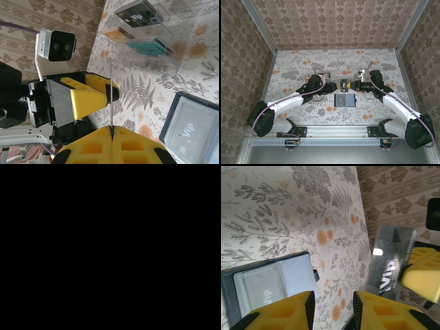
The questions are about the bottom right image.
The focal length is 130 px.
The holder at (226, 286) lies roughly 14.9 centimetres from the fingertips.
